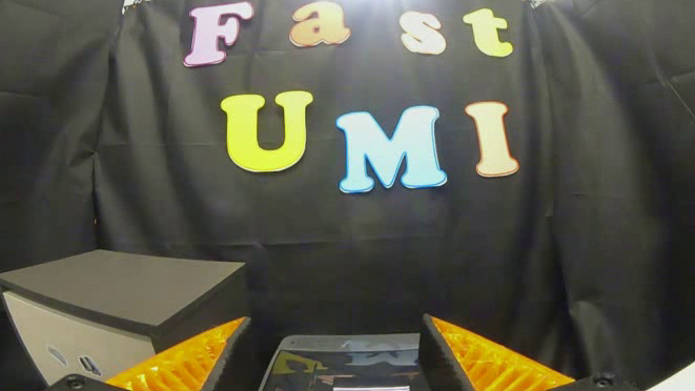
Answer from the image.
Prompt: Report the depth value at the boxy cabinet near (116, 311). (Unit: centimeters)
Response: About 32.4 cm

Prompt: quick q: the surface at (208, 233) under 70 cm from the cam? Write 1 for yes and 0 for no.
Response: 0

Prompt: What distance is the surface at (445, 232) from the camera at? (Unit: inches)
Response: About 42.5 in

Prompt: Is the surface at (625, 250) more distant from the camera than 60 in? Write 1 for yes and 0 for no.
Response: 0

